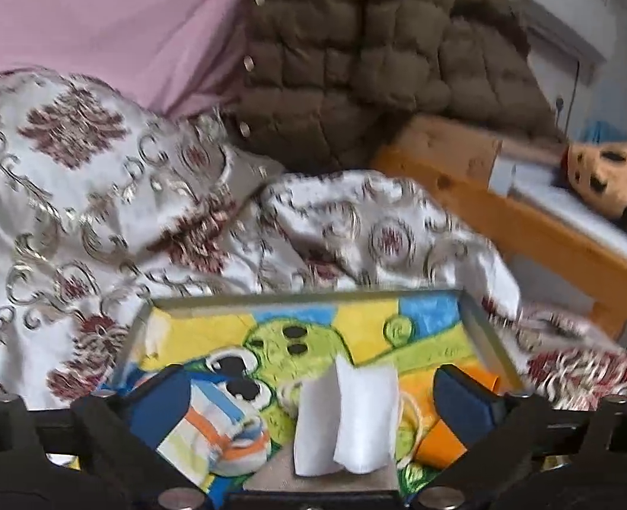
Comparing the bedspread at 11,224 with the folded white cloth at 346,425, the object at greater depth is the bedspread.
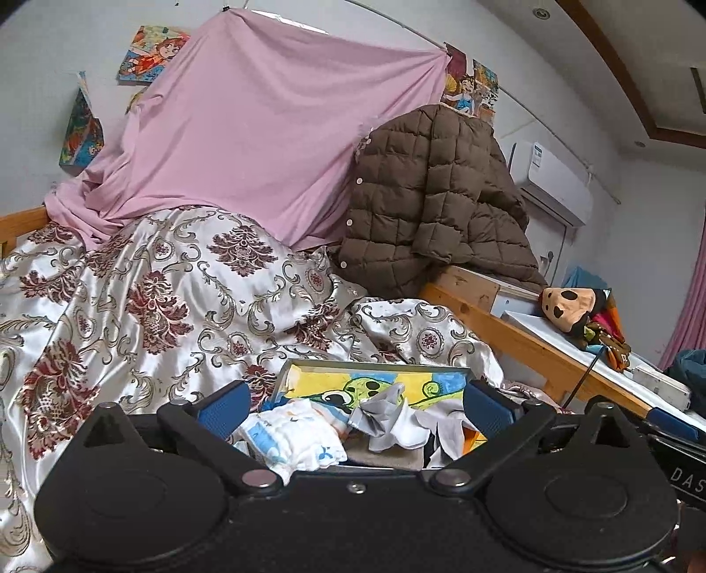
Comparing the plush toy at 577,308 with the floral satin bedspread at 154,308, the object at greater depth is the plush toy.
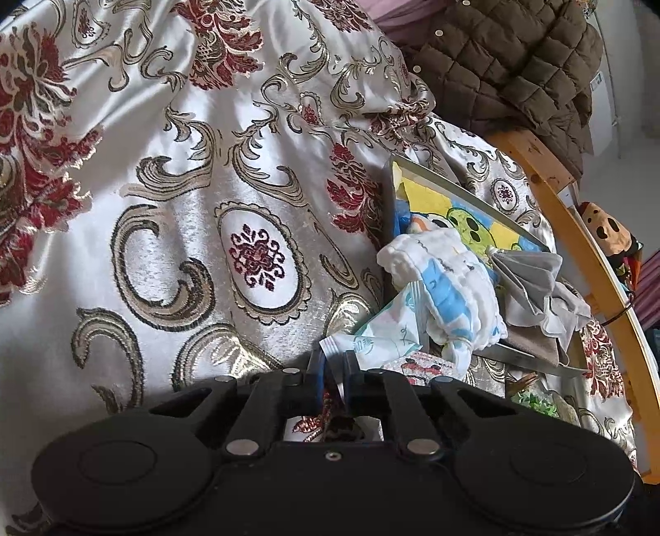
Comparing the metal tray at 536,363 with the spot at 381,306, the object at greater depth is the metal tray at 536,363.
